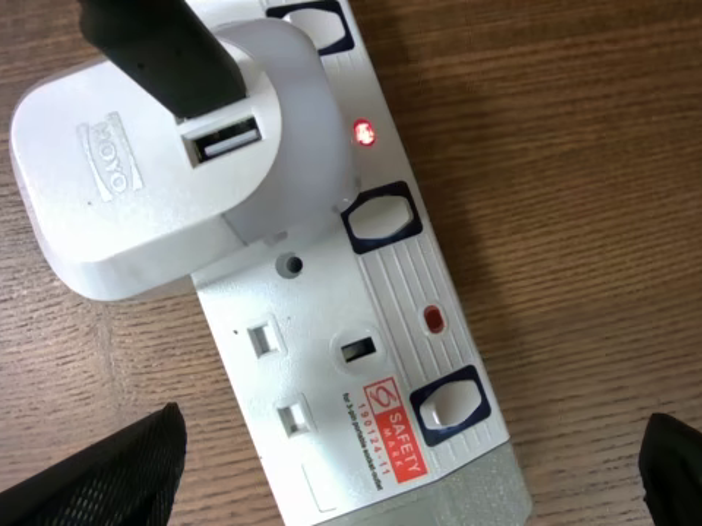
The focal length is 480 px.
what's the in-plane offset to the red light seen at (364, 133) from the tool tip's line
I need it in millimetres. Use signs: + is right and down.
-13, -50
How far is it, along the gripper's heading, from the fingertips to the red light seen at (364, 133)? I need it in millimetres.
53
